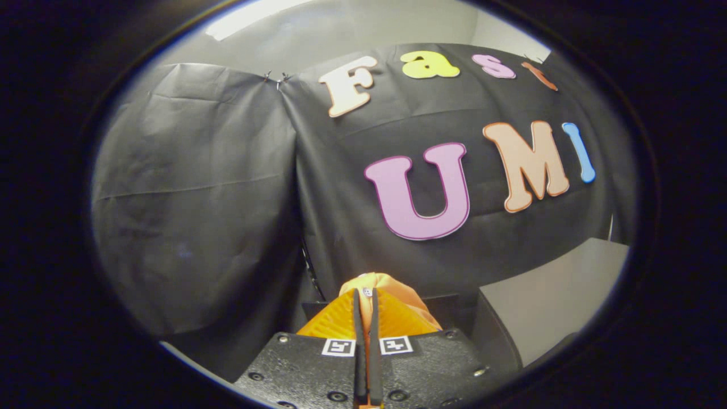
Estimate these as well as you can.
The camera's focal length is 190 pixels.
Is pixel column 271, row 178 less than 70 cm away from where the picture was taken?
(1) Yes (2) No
(1) Yes
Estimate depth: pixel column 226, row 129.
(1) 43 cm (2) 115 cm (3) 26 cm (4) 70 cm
(1) 43 cm
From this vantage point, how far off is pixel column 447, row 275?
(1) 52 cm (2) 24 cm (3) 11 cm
(1) 52 cm
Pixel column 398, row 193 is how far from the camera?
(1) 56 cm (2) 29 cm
(1) 56 cm
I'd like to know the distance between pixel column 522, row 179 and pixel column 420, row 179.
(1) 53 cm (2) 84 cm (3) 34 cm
(3) 34 cm
